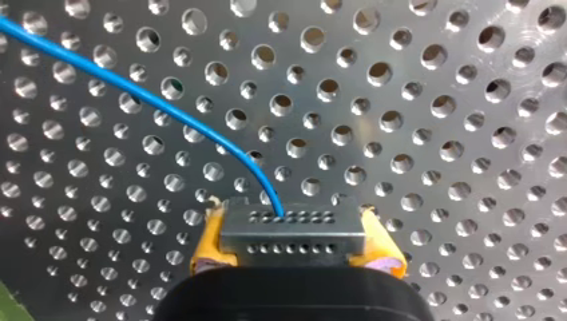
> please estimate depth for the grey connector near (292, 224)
~117 millimeters
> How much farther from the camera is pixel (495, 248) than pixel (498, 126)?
~27 millimeters
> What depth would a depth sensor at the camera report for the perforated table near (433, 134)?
~164 millimeters
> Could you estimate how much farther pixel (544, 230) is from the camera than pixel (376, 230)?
~61 millimeters
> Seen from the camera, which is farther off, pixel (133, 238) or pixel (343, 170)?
pixel (133, 238)
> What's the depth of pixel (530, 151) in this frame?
~165 millimeters
